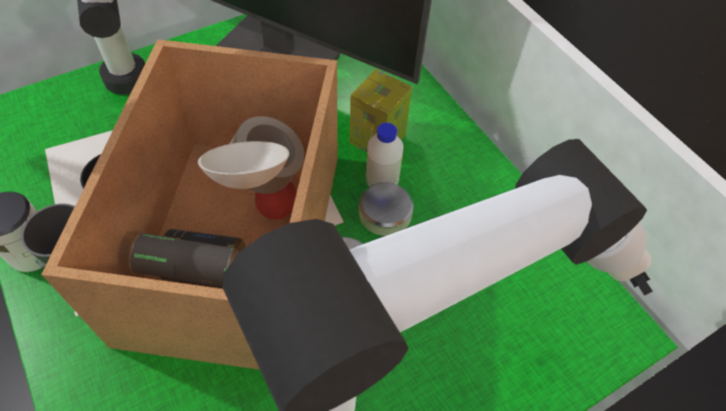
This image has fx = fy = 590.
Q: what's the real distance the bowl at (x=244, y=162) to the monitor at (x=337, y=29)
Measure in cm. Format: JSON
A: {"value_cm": 32.9}
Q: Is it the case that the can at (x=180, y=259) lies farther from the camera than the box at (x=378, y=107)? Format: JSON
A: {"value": false}
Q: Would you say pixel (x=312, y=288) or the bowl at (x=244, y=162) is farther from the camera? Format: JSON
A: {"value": "bowl at (x=244, y=162)"}
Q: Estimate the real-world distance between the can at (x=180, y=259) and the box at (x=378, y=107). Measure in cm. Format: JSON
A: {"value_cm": 37.9}
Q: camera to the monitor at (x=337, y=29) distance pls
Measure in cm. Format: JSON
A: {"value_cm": 100.0}
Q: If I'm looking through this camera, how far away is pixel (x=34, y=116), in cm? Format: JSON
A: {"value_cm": 104.0}
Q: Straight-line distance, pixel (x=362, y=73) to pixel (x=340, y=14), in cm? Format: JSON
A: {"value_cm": 17.3}
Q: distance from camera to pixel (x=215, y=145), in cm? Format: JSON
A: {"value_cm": 100.8}
